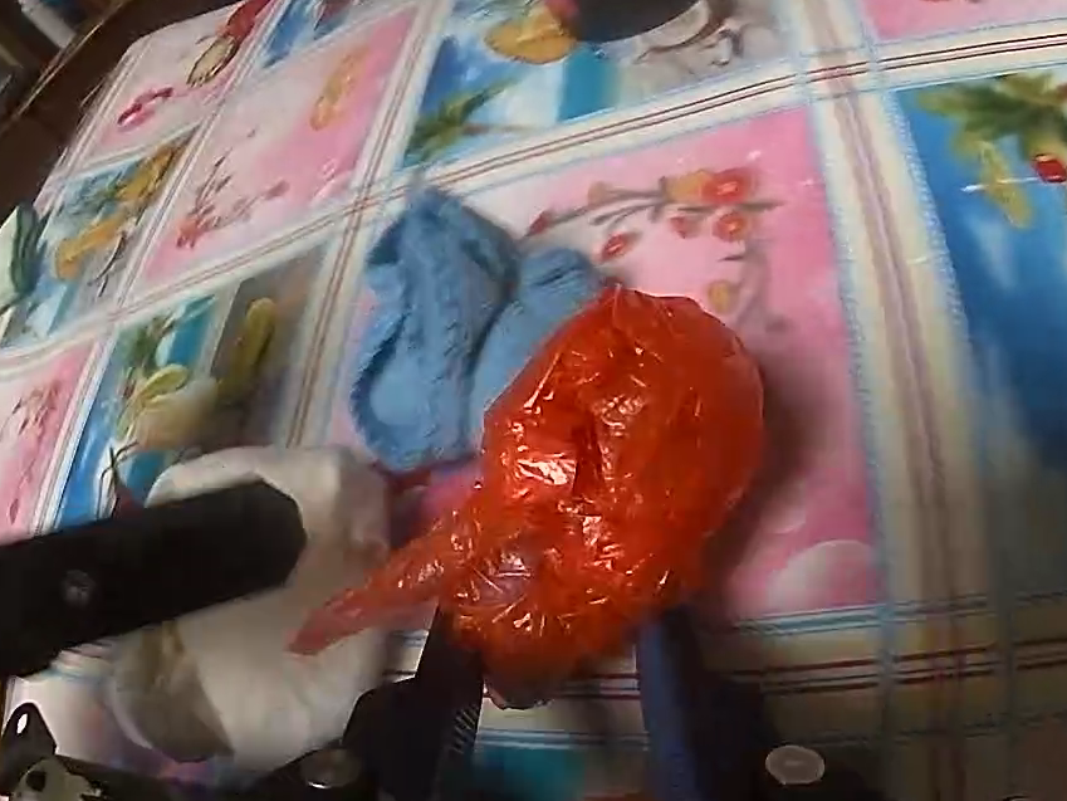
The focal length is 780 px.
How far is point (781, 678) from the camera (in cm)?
9.7
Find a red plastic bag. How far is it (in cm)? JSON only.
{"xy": [623, 444], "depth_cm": 9.9}
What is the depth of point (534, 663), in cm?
10.4
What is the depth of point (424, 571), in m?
0.110
